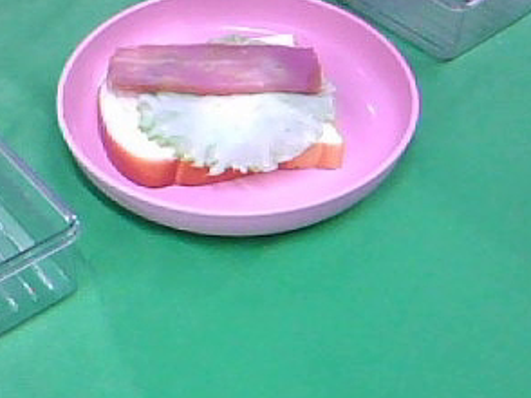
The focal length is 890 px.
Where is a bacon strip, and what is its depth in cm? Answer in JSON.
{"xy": [210, 67], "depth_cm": 53.4}
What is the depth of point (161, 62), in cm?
53.8
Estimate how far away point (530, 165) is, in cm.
52.7
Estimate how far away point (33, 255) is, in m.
0.419
